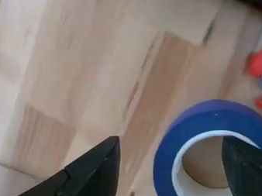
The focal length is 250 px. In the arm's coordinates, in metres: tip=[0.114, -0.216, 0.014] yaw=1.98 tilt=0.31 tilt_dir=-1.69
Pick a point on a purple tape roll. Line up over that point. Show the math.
Purple tape roll: pixel (212, 117)
Spot straight below the gripper: (178, 139)
Gap right in the picture ≈ 0.015 m
Gap up in the picture ≈ 0.011 m
Picture right, in the arm's axes = (cos(yaw), sin(yaw)) = (cos(1.98), sin(1.98)) = (-0.398, 0.917)
Picture up, in the arm's axes = (-sin(yaw), cos(yaw)) = (-0.917, -0.398)
Move = gap right · picture right + gap up · picture up = 0.015 · (-0.398, 0.917) + 0.011 · (-0.917, -0.398) = (-0.016, 0.009) m
Goal = tip + move = (0.114, -0.216) + (-0.016, 0.009) = (0.098, -0.207) m
Length of the move = √((-0.016)² + 0.009²) = 0.018 m
Lined up before the move (within 0.02 m)? 0.018 < 0.02, so yes
